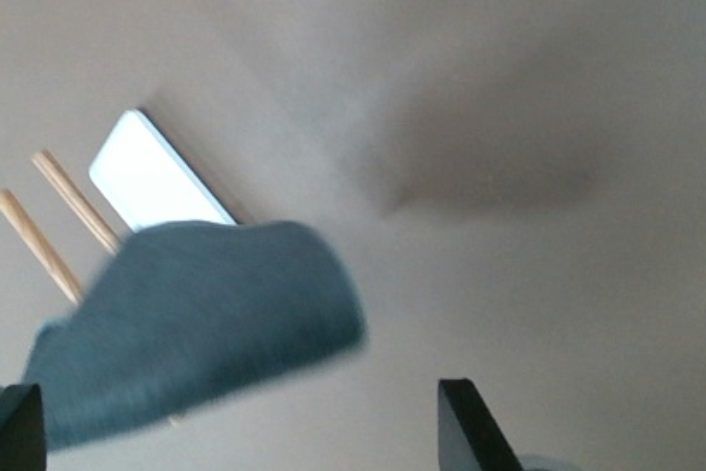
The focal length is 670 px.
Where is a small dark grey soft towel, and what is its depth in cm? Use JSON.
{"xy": [204, 311], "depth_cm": 26.5}
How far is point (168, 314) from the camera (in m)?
0.263
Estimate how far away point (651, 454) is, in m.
0.457
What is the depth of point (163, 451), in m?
0.768
